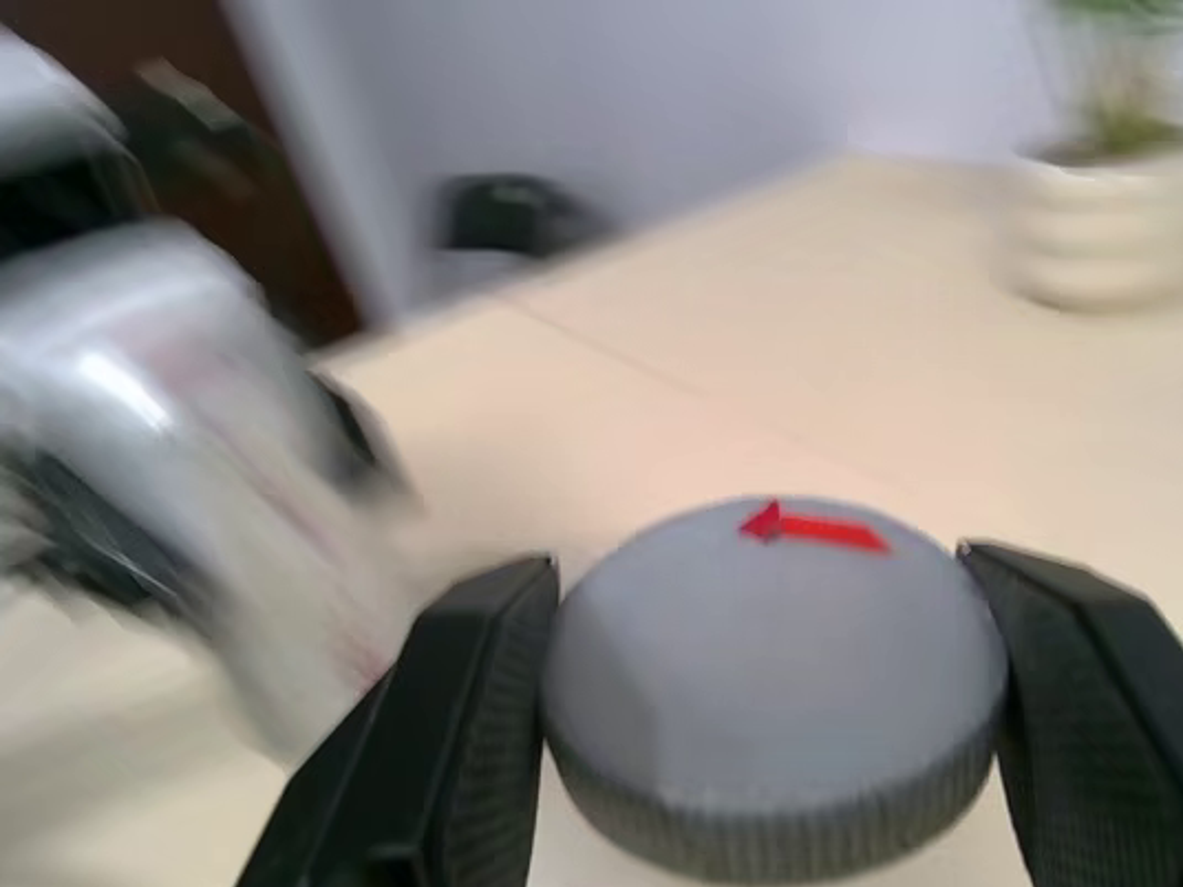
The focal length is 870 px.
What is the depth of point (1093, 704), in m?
0.068
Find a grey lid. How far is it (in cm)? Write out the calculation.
Location: (771, 676)
Opposite edges: (541, 691), (1005, 691)
Size in pixels = 1005 - 541 = 464 px
Actual size ~ 4.5 cm
Distance from the camera = focal length * actual size / size in pixels = 870 * 4.5 / 464 = 8.4 cm
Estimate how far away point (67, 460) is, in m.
0.135
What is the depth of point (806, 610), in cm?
9.1
